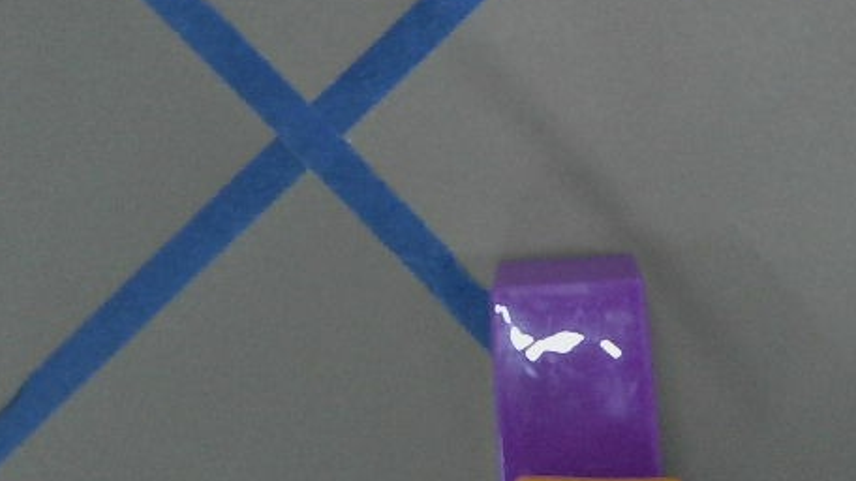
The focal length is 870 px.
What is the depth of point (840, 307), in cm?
19.1
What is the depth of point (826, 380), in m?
0.193
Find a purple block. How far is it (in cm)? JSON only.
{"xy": [575, 393], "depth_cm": 16.9}
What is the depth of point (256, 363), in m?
0.196
